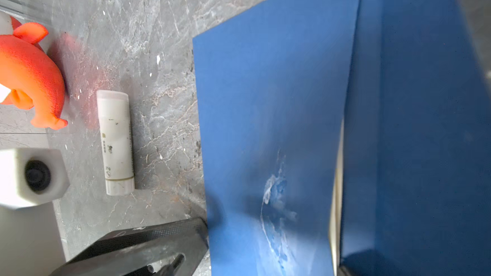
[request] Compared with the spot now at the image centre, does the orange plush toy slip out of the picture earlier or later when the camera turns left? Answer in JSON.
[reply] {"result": "later"}
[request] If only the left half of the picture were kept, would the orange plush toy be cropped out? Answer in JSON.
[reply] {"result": "no"}
